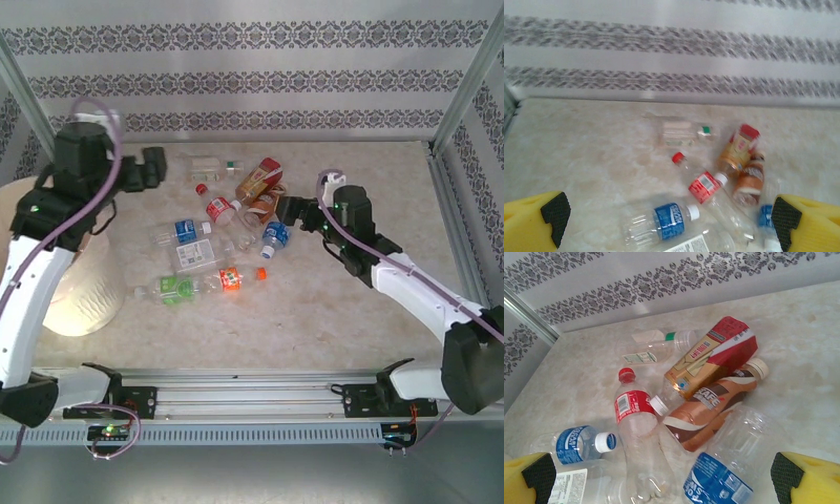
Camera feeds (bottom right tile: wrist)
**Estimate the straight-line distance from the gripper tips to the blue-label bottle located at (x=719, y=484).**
6.0 inches

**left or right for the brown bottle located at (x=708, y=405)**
right

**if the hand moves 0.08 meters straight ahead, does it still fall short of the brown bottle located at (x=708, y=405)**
yes

